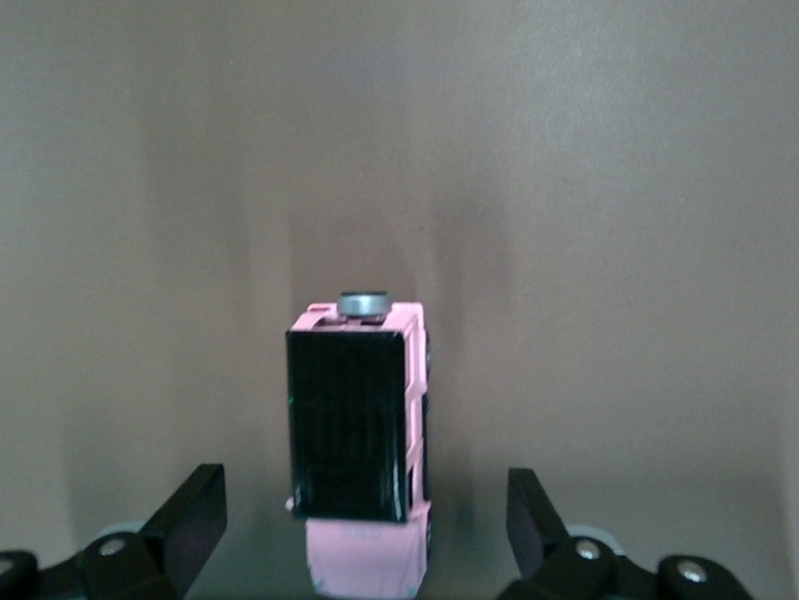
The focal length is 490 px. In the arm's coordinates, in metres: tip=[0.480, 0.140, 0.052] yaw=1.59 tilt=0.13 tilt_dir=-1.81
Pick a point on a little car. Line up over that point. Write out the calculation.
Little car: pixel (356, 349)
Going straight down, the gripper lands at: (370, 478)
Gap right in the image ≈ -0.003 m
Gap up in the image ≈ 0.046 m
Image right, in the arm's axes = (cos(yaw), sin(yaw)) = (cos(1.59), sin(1.59)) = (-0.019, 1.000)
Image up, in the arm's axes = (-sin(yaw), cos(yaw)) = (-1.000, -0.019)
Move = gap right × image right + gap up × image up = -0.003 × (-0.019, 1.000) + 0.046 × (-1.000, -0.019) = (-0.046, -0.004) m
New position = tip + move = (0.480, 0.140) + (-0.046, -0.004) = (0.434, 0.136) m
Length of the move = √((-0.046)² + (-0.004)²) = 0.046 m
Lined up before moving (within 0.02 m)? 0.046 ≥ 0.02, so no
